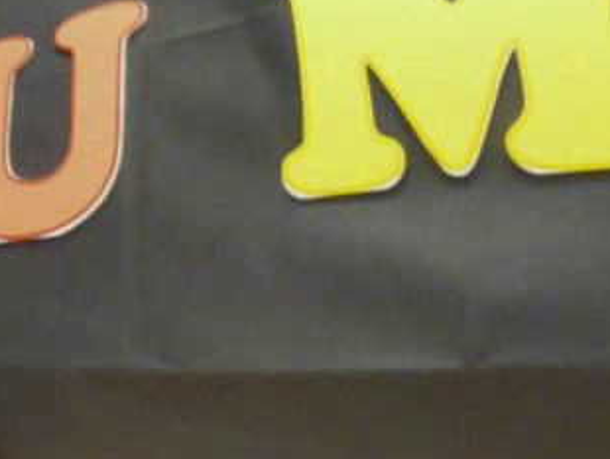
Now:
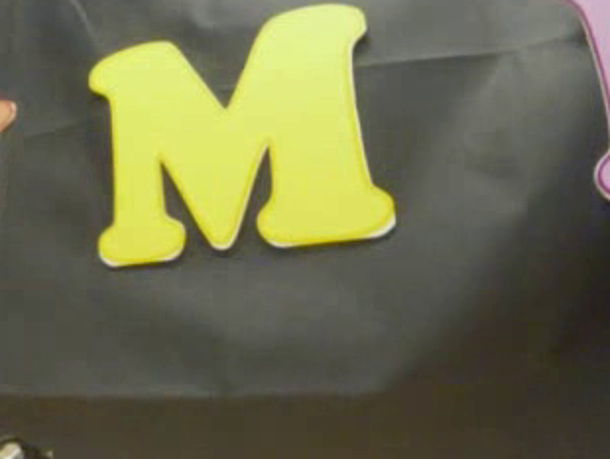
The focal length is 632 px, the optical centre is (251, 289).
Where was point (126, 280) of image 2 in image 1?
[320, 217]
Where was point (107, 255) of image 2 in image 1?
[293, 184]
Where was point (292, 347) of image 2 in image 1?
[559, 303]
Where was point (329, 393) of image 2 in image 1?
[604, 360]
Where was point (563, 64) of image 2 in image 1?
out of view
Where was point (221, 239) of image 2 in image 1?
[457, 162]
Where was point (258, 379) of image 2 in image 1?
[516, 344]
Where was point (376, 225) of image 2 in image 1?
out of view
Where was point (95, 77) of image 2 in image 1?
out of view
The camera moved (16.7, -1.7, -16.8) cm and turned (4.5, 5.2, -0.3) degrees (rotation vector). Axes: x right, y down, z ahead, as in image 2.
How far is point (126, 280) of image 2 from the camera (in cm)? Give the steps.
Match in image 1: (320, 217)
Lens distortion: too large to triangulate
Depth ≈ 74.5 cm
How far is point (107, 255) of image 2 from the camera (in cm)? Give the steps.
Match in image 1: (293, 184)
Lens distortion: too large to triangulate
Depth ≈ 76.0 cm
